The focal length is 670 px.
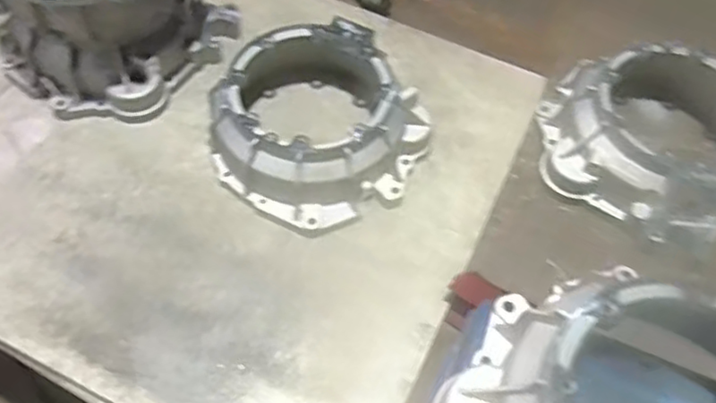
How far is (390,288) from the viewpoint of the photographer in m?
0.923

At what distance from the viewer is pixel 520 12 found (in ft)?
4.026

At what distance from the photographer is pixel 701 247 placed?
0.933 m

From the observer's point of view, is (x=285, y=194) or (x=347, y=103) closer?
(x=285, y=194)

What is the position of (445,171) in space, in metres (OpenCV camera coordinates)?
(0.135, -0.046, 1.033)

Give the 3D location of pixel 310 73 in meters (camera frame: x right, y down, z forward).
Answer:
(-0.079, -0.211, 1.101)

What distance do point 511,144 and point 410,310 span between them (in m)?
0.339

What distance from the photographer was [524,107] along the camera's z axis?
1.116 metres

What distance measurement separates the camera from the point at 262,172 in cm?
92.9

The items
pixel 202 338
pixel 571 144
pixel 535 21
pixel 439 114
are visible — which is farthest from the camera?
pixel 535 21

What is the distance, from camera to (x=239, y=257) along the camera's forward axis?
94.3 centimetres

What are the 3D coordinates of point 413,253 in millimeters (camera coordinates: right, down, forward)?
(79, 75, 956)

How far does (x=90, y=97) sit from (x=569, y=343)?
0.809m

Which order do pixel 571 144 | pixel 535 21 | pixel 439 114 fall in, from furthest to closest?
pixel 535 21 > pixel 439 114 > pixel 571 144

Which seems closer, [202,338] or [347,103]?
[202,338]

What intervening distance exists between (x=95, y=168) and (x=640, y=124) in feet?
2.805

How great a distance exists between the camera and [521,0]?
48.74 inches

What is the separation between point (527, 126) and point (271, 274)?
1.583 ft

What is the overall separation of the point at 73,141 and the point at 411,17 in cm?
63.1

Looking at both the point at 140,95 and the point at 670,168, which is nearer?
the point at 670,168

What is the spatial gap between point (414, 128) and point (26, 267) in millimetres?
589

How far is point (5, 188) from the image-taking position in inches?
38.89

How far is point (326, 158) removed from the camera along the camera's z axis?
2.963 feet
